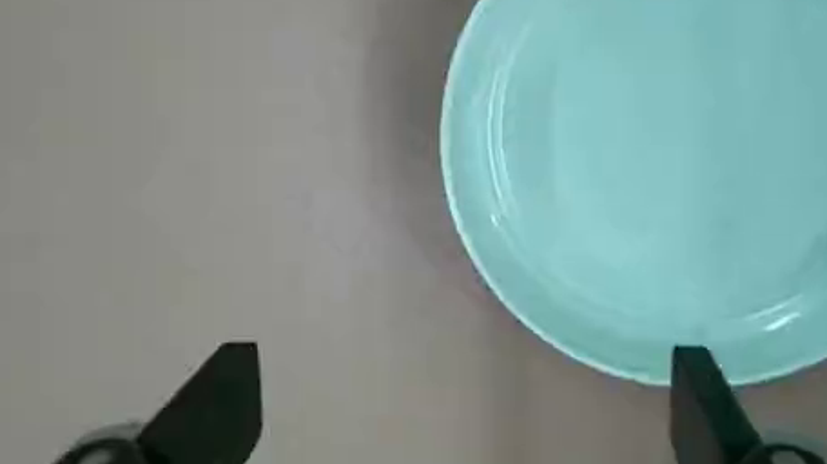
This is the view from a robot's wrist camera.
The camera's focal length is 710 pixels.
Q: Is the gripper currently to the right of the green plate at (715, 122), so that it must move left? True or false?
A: false
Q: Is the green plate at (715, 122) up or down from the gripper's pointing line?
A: up
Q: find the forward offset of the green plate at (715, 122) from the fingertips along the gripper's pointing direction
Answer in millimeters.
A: 126
